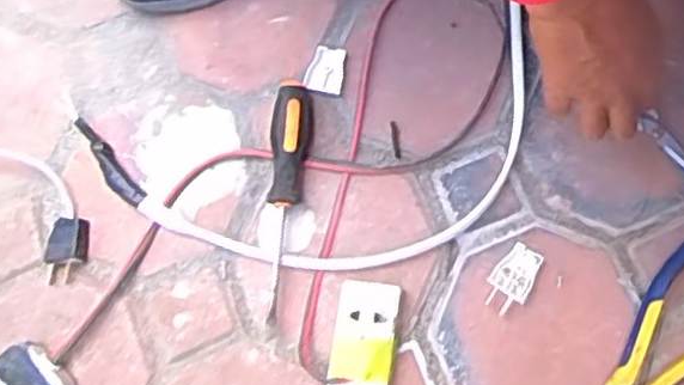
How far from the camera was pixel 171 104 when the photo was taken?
652 millimetres

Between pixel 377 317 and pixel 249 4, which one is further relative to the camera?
pixel 249 4

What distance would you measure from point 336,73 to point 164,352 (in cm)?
24.6

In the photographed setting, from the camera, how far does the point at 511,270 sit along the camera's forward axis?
54.8 cm

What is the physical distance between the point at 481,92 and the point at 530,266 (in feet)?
0.465

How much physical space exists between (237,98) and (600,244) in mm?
316

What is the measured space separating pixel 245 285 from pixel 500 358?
20.1 centimetres

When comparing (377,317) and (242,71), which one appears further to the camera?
(242,71)

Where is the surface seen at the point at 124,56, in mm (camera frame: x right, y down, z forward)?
(-178, -118, 670)

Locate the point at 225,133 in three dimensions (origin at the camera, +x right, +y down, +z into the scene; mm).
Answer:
(-90, -50, 632)

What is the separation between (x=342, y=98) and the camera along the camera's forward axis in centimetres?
61.3

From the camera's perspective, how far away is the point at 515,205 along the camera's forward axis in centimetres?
57.1

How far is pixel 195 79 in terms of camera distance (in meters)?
0.648

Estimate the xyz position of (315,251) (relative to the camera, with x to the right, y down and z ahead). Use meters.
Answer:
(-0.017, 0.043, 0.591)

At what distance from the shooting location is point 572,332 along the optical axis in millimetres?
542

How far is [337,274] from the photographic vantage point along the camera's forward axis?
0.586 metres

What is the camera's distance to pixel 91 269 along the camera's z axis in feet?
2.066

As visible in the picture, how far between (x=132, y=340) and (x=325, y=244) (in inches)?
6.18

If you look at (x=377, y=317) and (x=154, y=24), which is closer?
(x=377, y=317)

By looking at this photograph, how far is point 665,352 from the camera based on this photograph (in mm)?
531

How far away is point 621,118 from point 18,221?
18.59 inches
